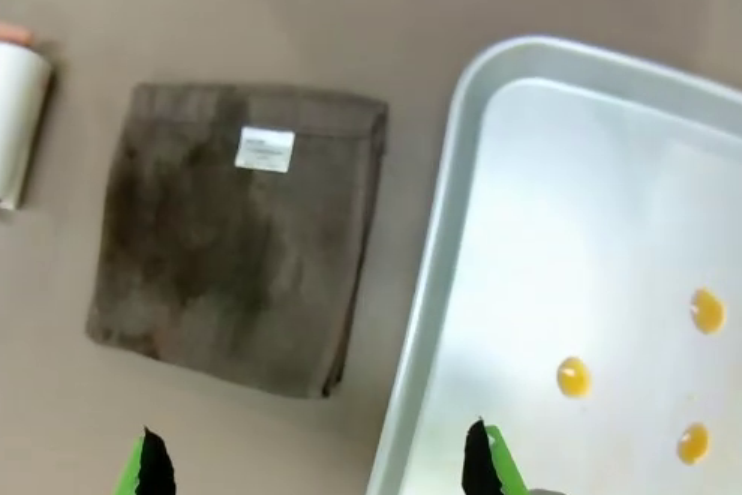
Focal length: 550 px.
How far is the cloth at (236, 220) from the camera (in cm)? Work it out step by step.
True span ≈ 17.2 cm
Edges: (206, 374), (263, 85)
Span in pixels = √((263 − 206)² + (374 − 85)²) = 295 px
Depth = focal length × true span / span in pixels = 550 × 17.2 / 295 = 32.1 cm
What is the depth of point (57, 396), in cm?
34.9
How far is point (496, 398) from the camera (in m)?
0.274
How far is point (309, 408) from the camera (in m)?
0.303
